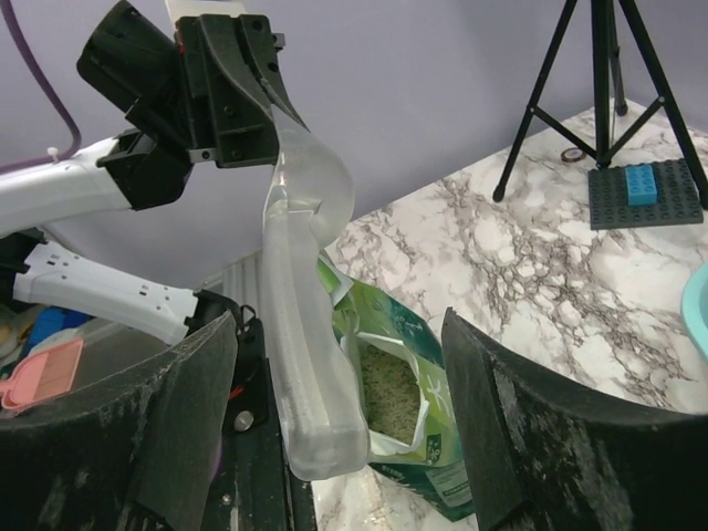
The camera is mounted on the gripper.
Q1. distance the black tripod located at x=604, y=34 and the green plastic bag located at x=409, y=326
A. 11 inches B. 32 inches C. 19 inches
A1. C. 19 inches

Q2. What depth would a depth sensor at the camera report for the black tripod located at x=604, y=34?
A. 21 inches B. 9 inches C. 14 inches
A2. A. 21 inches

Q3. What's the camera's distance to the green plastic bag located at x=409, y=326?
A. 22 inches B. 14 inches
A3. B. 14 inches

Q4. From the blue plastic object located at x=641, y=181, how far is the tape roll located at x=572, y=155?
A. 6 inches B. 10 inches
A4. A. 6 inches

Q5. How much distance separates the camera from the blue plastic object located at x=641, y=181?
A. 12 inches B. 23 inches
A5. B. 23 inches

